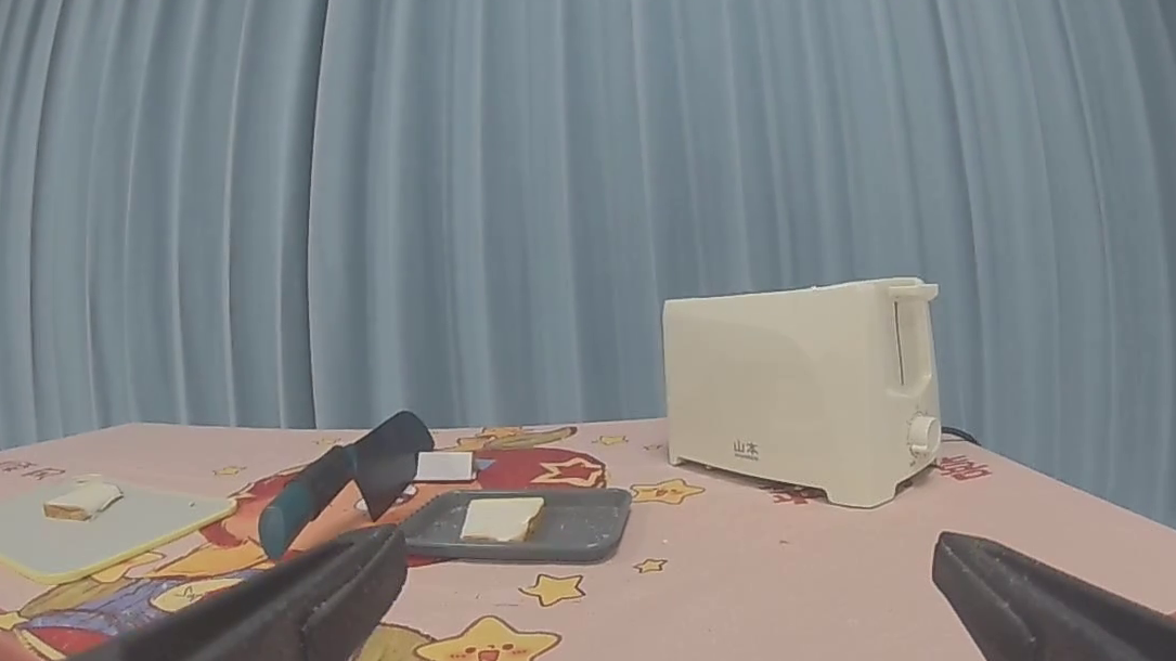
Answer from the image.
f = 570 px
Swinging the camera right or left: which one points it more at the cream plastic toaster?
right

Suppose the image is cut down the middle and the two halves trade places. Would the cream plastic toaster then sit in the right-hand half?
no

